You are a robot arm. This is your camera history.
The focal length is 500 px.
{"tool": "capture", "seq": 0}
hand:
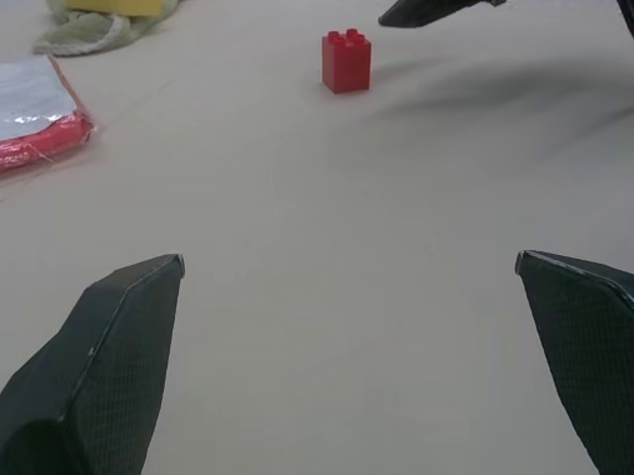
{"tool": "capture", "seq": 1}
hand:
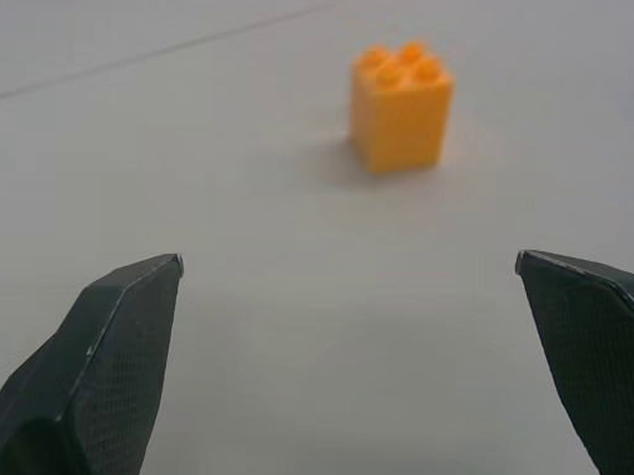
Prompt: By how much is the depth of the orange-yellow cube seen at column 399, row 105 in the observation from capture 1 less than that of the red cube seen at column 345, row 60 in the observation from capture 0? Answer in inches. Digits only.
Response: 8.4

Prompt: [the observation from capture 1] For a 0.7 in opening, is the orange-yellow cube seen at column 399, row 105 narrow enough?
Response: nope

